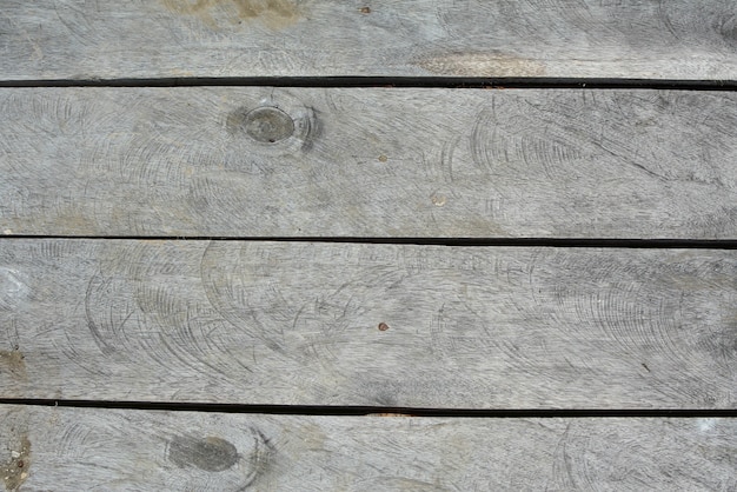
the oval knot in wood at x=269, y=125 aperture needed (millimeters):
48
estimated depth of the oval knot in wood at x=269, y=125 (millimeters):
1025
